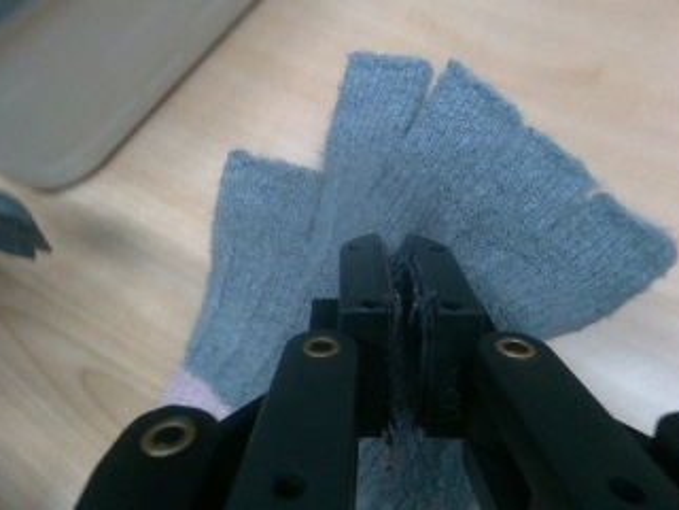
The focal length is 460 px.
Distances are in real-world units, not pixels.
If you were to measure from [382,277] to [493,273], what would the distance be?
0.263 ft

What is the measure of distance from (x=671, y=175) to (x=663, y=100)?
40 millimetres

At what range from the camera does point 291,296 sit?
175 mm

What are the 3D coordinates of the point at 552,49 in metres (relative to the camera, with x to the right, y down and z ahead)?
(0.103, -0.099, 0.220)

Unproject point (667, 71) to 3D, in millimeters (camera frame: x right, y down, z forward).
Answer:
(151, -84, 208)

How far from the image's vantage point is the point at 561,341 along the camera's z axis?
160 mm

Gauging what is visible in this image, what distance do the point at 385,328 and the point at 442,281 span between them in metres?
0.02

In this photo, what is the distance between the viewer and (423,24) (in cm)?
23.6

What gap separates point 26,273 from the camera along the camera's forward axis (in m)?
0.19

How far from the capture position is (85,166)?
20.5 cm

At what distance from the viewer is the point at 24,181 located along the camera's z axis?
0.20 metres

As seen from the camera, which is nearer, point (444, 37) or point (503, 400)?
point (503, 400)

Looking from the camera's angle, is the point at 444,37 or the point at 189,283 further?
the point at 444,37

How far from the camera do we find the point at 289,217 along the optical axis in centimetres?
18.6

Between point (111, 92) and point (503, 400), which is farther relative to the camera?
point (111, 92)

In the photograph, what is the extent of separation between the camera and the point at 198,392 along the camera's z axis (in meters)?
0.16

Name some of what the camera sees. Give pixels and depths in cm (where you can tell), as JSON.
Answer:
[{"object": "grey glove", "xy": [489, 224]}, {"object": "wooden table", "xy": [109, 351], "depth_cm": 17.3}]
